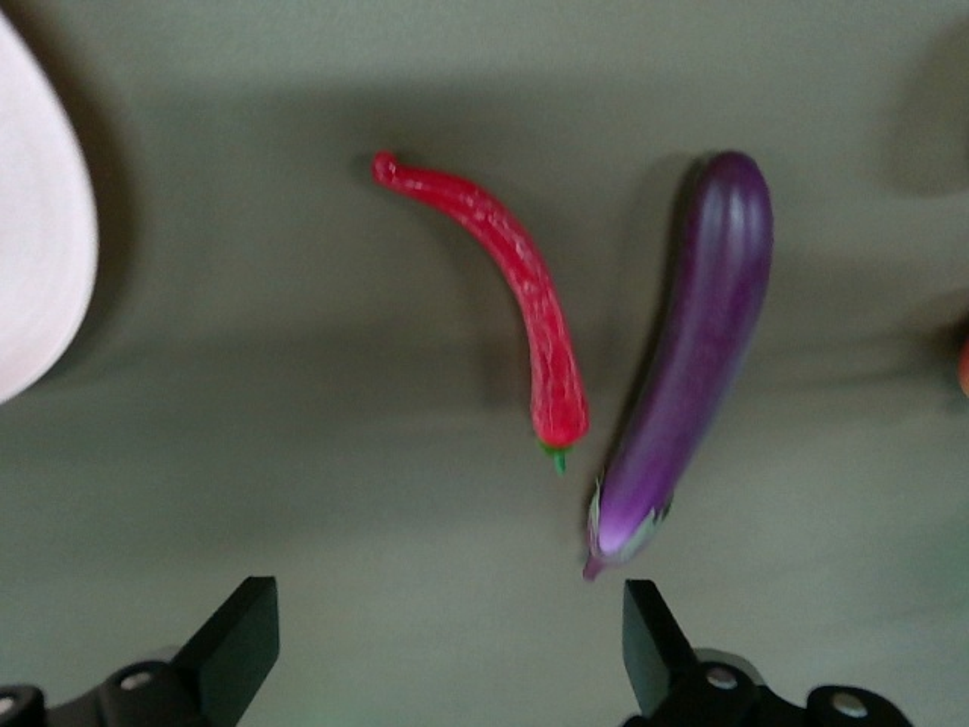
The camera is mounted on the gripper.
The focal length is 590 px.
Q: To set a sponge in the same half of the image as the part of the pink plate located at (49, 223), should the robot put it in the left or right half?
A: Left
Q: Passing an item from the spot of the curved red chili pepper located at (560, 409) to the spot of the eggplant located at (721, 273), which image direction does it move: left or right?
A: Right
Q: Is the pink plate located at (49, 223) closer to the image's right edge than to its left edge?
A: No
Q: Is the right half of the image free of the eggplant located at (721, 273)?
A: No
